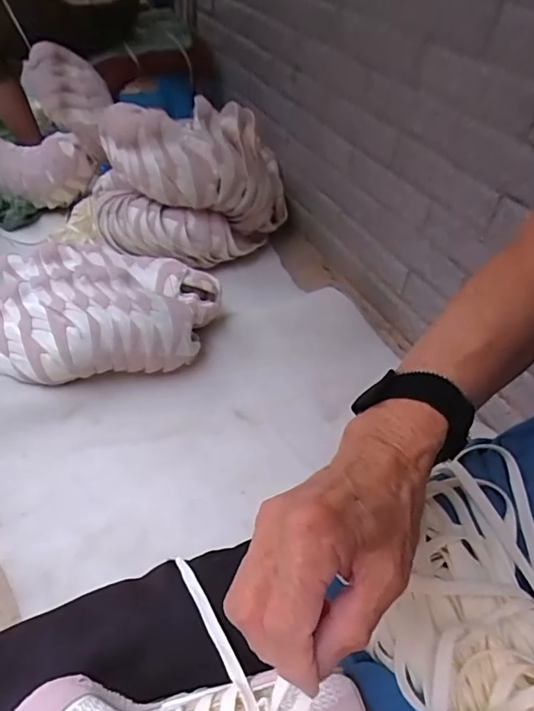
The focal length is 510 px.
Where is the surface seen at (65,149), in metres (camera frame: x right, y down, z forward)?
(-0.522, -0.522, 1.354)

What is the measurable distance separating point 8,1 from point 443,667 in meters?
1.754

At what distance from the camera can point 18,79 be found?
151.8cm

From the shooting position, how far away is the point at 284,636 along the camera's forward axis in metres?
0.199

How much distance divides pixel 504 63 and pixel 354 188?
1.274 ft

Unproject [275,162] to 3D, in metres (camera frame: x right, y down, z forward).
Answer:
(0.018, -0.481, 1.364)

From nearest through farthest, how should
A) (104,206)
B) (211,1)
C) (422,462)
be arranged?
(422,462), (104,206), (211,1)

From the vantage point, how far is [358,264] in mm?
1152

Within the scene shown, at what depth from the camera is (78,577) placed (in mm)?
664

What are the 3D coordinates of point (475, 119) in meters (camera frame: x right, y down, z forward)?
(0.301, -0.338, 0.814)

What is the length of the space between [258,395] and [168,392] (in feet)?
0.544

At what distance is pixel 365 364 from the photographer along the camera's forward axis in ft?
3.372

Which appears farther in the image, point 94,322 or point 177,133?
point 177,133

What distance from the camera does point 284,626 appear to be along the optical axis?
20.0cm

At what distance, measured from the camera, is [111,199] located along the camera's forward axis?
125.8 cm

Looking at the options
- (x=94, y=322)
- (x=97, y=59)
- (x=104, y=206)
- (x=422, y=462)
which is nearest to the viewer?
(x=422, y=462)

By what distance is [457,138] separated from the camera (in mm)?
851

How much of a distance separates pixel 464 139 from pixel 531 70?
0.134 metres

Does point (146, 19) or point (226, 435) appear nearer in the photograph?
point (226, 435)

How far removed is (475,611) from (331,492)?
14.5cm

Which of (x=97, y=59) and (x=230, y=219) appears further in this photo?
(x=97, y=59)

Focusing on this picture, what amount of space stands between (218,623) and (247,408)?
0.632 metres

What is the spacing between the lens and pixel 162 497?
756 millimetres
